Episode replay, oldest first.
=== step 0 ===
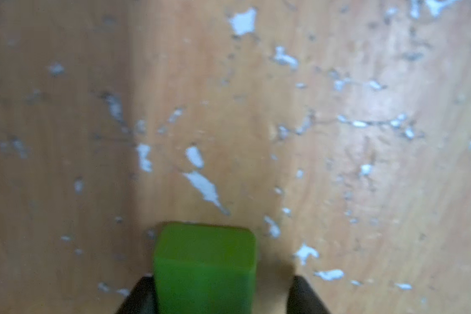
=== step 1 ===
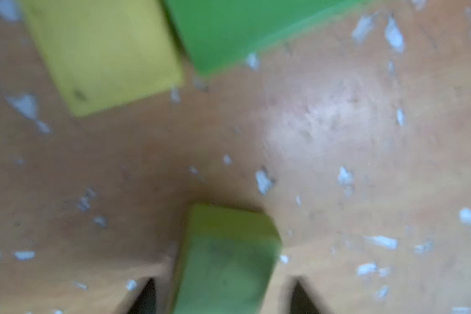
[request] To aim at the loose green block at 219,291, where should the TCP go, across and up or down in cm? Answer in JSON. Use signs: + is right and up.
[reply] {"right_cm": 0.1, "up_cm": 1.0}
